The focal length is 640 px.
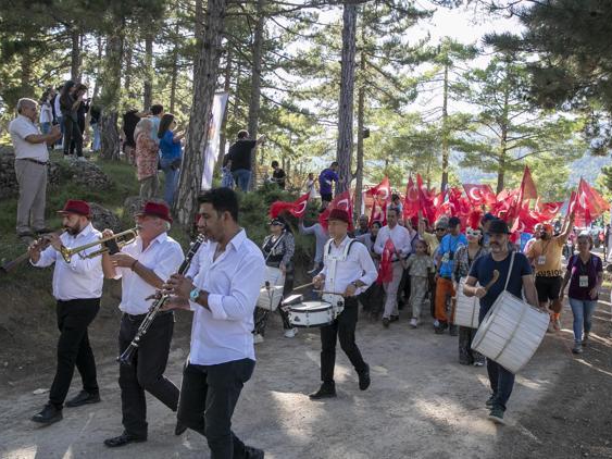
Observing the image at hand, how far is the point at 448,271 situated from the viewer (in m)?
10.4

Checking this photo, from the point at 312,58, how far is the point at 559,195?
1304 inches

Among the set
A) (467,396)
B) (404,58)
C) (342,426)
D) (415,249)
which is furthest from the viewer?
(404,58)

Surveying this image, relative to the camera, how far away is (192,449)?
17.1 ft

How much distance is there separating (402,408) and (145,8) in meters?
8.18

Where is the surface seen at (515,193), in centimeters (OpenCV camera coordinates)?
(485, -84, 1459)

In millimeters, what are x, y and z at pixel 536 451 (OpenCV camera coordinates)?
(1960, 1891, 5360)

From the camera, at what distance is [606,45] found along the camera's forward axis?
737 centimetres

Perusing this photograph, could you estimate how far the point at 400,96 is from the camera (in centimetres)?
2813

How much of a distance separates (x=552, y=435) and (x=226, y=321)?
3.54 m

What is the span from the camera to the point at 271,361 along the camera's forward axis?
8454 millimetres

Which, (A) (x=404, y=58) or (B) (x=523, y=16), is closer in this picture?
(B) (x=523, y=16)

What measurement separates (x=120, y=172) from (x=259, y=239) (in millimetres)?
5448

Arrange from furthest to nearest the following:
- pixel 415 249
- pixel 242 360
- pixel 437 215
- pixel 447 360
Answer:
pixel 437 215, pixel 415 249, pixel 447 360, pixel 242 360

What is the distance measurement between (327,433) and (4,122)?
44026mm

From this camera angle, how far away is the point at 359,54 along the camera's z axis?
2990cm

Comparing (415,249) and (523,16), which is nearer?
(523,16)

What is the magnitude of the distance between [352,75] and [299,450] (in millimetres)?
11331

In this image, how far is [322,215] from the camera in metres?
12.3

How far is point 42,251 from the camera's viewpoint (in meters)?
6.04

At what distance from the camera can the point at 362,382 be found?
702cm

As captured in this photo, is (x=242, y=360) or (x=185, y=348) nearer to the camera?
(x=242, y=360)

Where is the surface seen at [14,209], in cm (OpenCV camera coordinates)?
(-511, -35, 1151)
